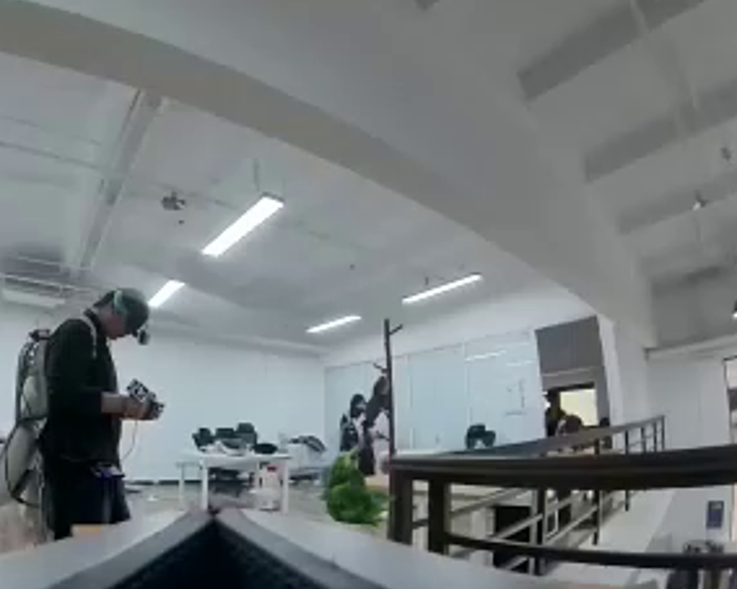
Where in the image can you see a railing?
[598,494]

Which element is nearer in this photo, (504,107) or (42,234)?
(504,107)

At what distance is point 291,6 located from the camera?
4.418ft

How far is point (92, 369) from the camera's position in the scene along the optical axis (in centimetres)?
121.6

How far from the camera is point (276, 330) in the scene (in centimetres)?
642.2

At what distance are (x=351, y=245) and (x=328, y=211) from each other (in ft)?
2.992

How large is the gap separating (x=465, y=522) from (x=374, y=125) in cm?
173.1

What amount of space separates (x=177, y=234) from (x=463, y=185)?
3869mm

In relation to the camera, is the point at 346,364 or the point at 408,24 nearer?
the point at 408,24

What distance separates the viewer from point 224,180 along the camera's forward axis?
369.5 centimetres

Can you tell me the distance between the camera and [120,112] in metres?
2.478

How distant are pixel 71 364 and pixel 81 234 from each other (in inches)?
146.87

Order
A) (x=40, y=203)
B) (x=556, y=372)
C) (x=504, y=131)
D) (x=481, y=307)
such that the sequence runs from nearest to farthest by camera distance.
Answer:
(x=504, y=131) → (x=40, y=203) → (x=556, y=372) → (x=481, y=307)

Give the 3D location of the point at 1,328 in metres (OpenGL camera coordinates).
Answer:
(-5.081, -0.429, -3.891)

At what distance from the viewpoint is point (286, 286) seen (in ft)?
20.568

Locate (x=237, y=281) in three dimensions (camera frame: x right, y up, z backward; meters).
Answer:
(-2.000, 0.220, -5.904)

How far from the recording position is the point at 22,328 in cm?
410.7

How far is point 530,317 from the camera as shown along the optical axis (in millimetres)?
5509
